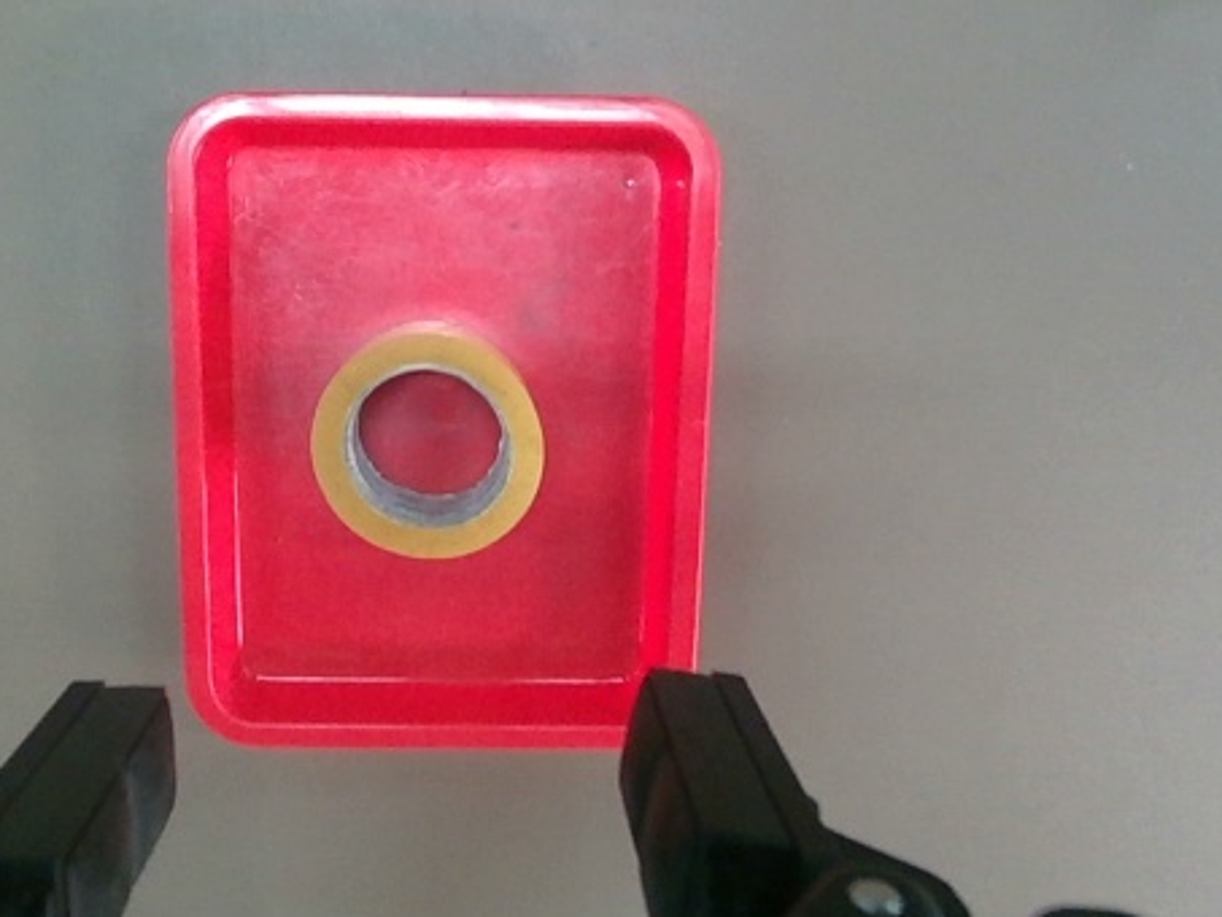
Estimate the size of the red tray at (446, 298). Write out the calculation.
Actual span: about 32.9 cm
Opposite edges: (443, 98), (443, 743)
Apparent span = 743 - 98 = 645 px
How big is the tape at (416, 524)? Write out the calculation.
Actual span: about 11.2 cm
Opposite edges: (374, 340), (478, 548)
Apparent span = sqrt((478 - 374)^2 + (548 - 340)^2) = 233 px
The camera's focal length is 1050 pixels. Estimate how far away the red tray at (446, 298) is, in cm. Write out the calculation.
Depth = focal length * actual span / apparent span = 1050 * 32.9 / 645 = 53.6 cm
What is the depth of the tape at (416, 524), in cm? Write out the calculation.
Depth = focal length * actual span / apparent span = 1050 * 11.2 / 233 = 50.5 cm
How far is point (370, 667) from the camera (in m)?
0.566
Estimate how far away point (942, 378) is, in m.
0.541
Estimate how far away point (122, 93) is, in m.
0.517
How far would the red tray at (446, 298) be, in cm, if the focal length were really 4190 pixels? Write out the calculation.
Depth = focal length * actual span / apparent span = 4190 * 32.9 / 645 = 213.7 cm
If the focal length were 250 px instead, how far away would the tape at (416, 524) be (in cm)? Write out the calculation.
Depth = focal length * actual span / apparent span = 250 * 11.2 / 233 = 12.0 cm
